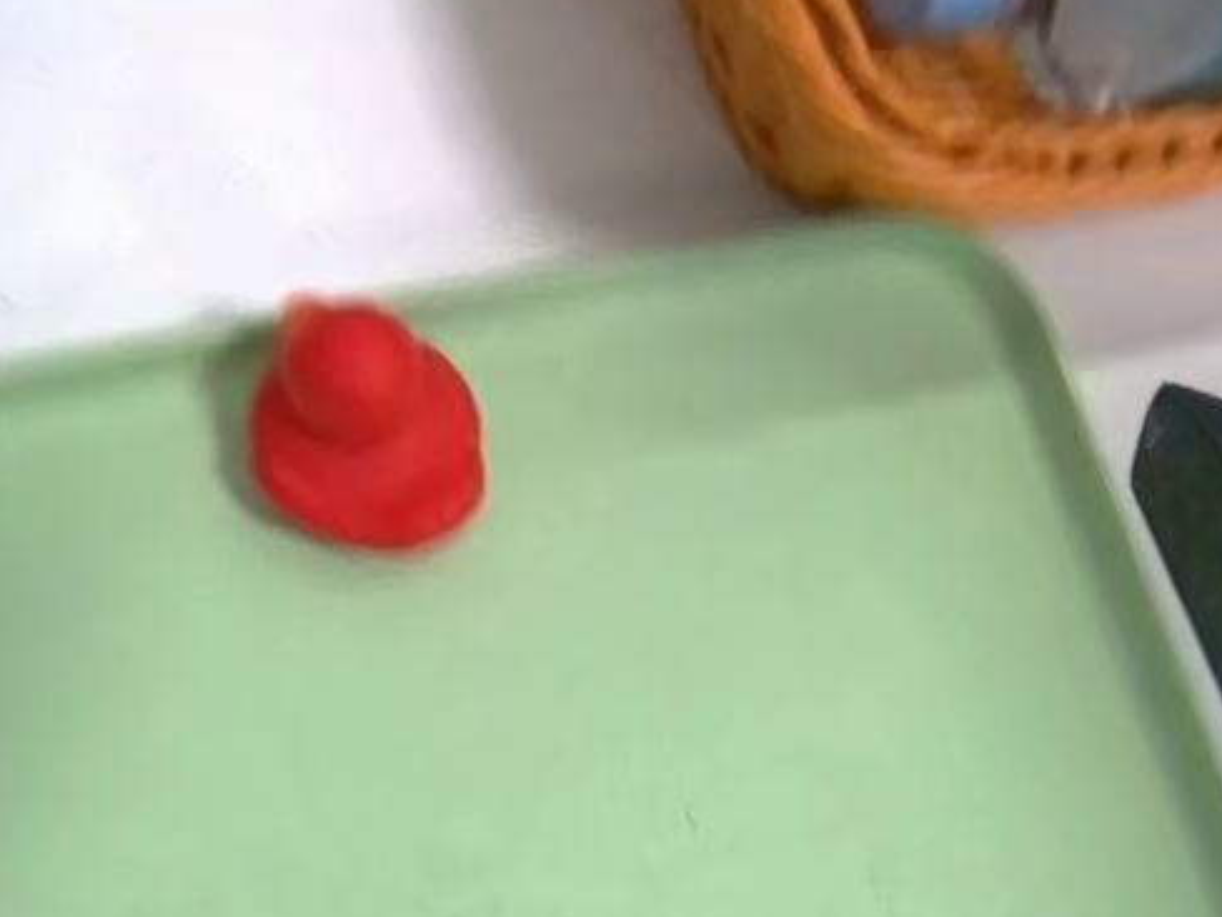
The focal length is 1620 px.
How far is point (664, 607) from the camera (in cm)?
34.0
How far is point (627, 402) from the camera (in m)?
0.354
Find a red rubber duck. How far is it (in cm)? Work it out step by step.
Pixel: (371, 474)
Endpoints: (261, 393), (482, 467)
Size in the image = sqrt((482 - 261)^2 + (467 - 393)^2) = 233 px
Real size ≈ 4.6 cm
Distance = focal length * real size / size in the image = 1620 * 4.6 / 233 = 32.0 cm
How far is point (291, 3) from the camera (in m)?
0.375
